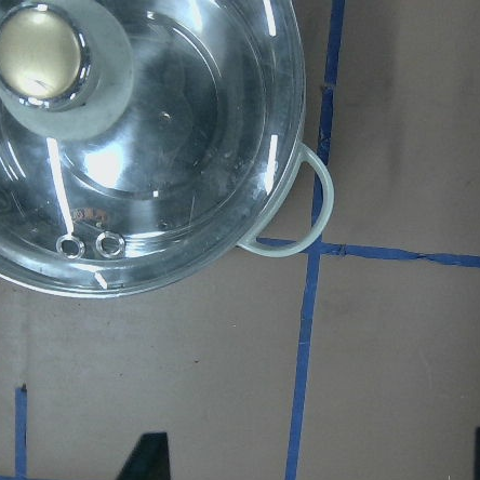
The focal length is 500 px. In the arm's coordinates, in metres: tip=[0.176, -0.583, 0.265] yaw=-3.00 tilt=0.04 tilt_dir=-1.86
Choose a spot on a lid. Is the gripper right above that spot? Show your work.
Lid: at (172, 150)
Where the gripper would land: (291, 304)
Error right in the picture: about -0.074 m
Error up in the picture: about 0.116 m
Picture right, in the arm's axes = (cos(yaw), sin(yaw)) = (cos(-3.00), sin(-3.00)) = (-0.990, -0.141)
Picture up, in the arm's axes = (-sin(yaw), cos(yaw)) = (0.141, -0.990)
Move = error right * picture right + error up * picture up = -0.074 * (-0.990, -0.141) + 0.116 * (0.141, -0.990) = (0.090, -0.104) m
Target = tip + move = (0.176, -0.583) + (0.090, -0.104) = (0.266, -0.687) m
Length of the move = sqrt(0.090^2 + (-0.104)^2) = 0.138 m
Lined up (within 0.02 m)? 0.138 >= 0.02, so no
